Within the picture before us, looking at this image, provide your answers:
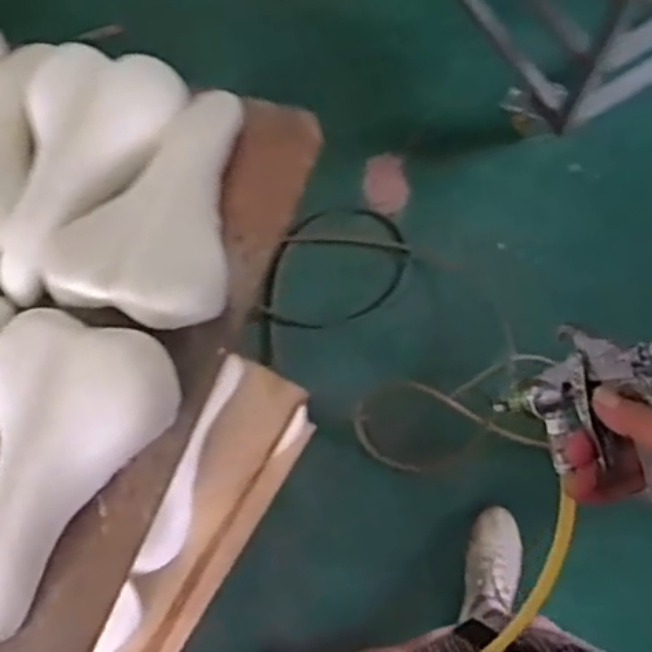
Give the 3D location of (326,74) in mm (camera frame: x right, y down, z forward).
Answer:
(0, -562, 1755)

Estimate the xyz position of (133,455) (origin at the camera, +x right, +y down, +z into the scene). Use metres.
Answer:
(-0.159, 0.106, 0.667)

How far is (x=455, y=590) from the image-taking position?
4.434 feet

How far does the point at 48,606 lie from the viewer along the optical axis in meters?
0.66

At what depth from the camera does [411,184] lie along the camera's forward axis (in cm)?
146.3

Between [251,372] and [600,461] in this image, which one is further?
[251,372]

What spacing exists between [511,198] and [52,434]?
1.06m

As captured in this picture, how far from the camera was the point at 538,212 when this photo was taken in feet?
5.10

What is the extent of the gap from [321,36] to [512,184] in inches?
22.78

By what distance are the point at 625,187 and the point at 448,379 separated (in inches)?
20.93

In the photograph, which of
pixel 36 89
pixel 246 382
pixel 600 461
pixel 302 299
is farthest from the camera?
pixel 302 299

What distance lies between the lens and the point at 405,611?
1.37 meters

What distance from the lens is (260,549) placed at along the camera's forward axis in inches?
54.35

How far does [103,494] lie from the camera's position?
0.68m

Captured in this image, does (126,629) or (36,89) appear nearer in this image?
(36,89)

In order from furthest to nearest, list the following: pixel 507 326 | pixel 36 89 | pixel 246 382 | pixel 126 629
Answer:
pixel 507 326 > pixel 246 382 > pixel 126 629 > pixel 36 89

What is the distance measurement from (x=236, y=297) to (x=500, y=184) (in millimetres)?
858

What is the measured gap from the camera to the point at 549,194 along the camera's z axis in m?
1.55

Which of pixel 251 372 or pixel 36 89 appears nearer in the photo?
pixel 36 89

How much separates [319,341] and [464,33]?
700mm

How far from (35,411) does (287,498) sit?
801 mm

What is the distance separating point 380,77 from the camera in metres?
1.71

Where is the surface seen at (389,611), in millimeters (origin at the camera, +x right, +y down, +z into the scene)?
(107, 482, 1372)
